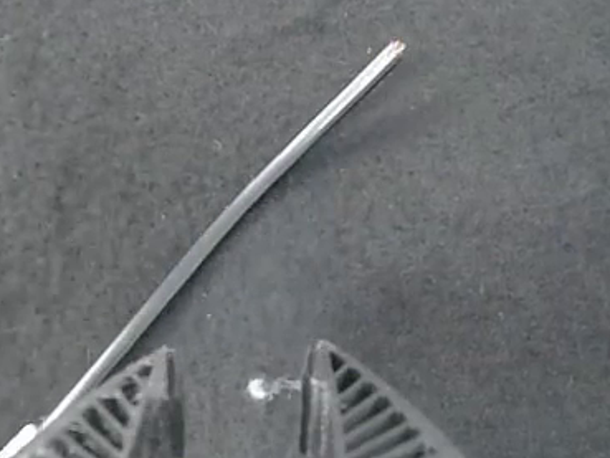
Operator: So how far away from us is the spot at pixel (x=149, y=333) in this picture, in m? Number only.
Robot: 0.183
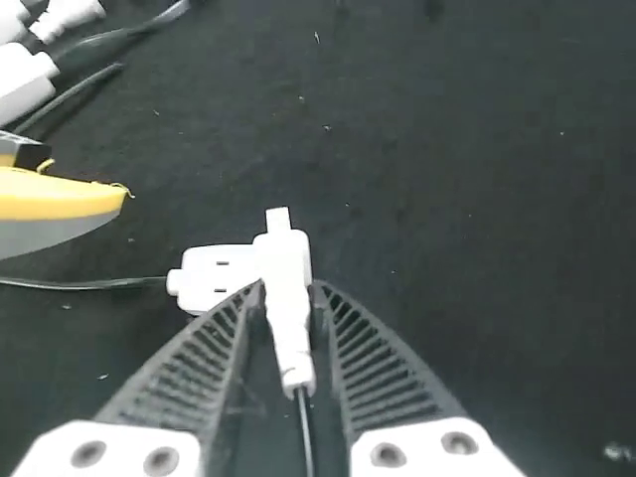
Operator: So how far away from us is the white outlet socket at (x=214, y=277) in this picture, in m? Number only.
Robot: 0.188
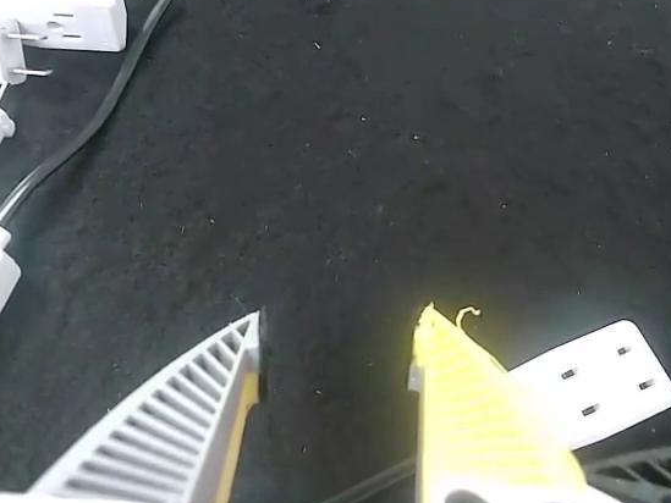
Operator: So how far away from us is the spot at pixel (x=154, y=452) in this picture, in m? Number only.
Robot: 0.080
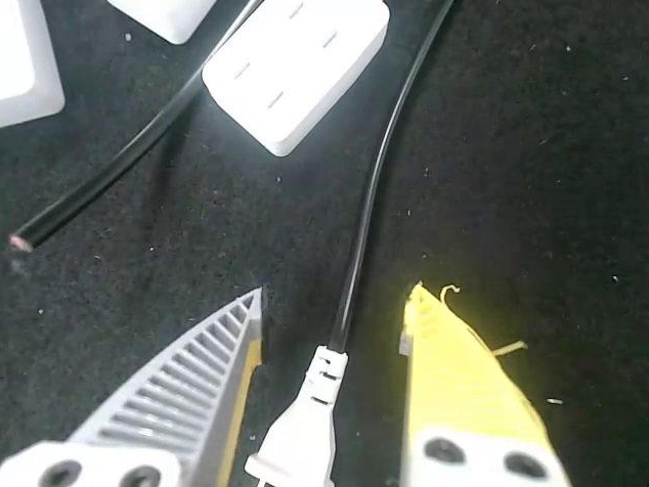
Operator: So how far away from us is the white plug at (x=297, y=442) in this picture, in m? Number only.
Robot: 0.120
